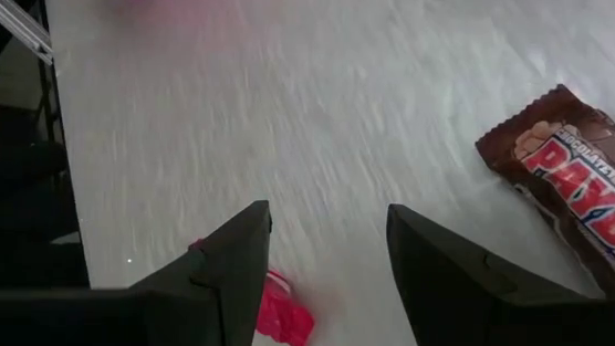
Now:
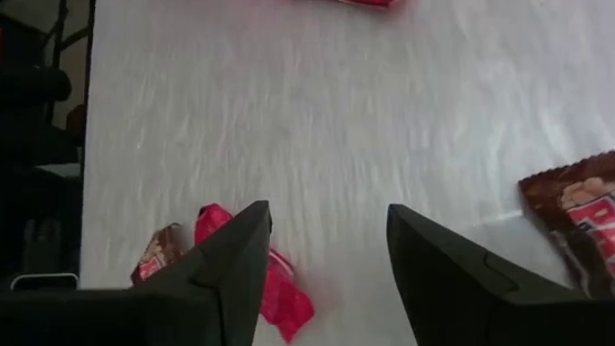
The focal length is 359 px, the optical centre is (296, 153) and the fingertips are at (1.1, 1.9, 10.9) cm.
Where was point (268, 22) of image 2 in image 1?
[211, 48]
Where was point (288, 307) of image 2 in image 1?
[290, 324]
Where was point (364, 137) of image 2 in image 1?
[322, 136]
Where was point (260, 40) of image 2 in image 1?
[208, 67]
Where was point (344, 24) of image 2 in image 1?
[277, 27]
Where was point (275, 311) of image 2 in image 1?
[280, 329]
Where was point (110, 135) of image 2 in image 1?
[96, 196]
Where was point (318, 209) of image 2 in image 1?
[298, 220]
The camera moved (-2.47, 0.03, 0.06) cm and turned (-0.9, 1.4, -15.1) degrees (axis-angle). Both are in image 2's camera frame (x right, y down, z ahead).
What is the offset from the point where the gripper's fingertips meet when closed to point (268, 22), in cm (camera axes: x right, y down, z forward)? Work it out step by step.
In image 1: (211, 48)
Lens distortion: small
Corrected for the turn = (211, 48) rotated by (0.9, -1.4, 15.1) degrees = (233, 21)
Disparity in x = 233 - 268 = -35 px
Pixels from centre = 233 - 296 = -63 px
Depth = (focal length · move right - pixels from centre · move ahead) / disparity = (359 · (-2.47) - (-63) · 0.06) / (-35) = (-886.73 - (-3.78)) / (-35) = -882.95 / (-35) = 25.2 cm
Right of the camera = (x - centre x) · depth / focal length = (268 - 296) · 25.2 / 359 = -2.0 cm
Down from the camera = (y - centre y) · depth / focal length = (22 - 153) · 25.2 / 359 = -9.2 cm
From the fingertips = (right, down, depth) - fingertips = (-2.0, -9.2, 25.2) - (1.1, 1.9, 10.9) = (-3.1, -11.1, 14.3) cm
Between the fingers? no
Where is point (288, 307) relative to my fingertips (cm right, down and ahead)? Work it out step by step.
In image 1: (290, 324)
Lens distortion: small
Corrected for the turn = (290, 324) rotated by (0.9, -1.4, 15.1) degrees = (238, 309)
Disparity in x = 238 - 288 = -50 px
Pixels from centre = 238 - 296 = -58 px
Depth = (focal length · move right - pixels from centre · move ahead) / disparity = (359 · (-2.47) - (-58) · 0.06) / (-50) = (-886.73 - (-3.48)) / (-50) = -883.25 / (-50) = 17.7 cm
Right of the camera = (x - centre x) · depth / focal length = (288 - 296) · 17.7 / 359 = -0.4 cm
Down from the camera = (y - centre y) · depth / focal length = (307 - 153) · 17.7 / 359 = 7.6 cm
From the fingertips = (right, down, depth) - fingertips = (-0.4, 7.6, 17.7) - (1.1, 1.9, 10.9) = (-1.5, 5.7, 6.8) cm
Between the fingers? no
